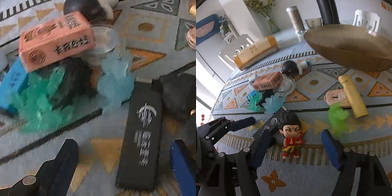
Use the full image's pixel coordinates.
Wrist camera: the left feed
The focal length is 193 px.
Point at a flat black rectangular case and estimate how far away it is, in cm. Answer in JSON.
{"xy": [141, 141], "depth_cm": 11.6}
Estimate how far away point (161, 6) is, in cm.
22.4
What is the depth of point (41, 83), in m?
0.132
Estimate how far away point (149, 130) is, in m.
0.121
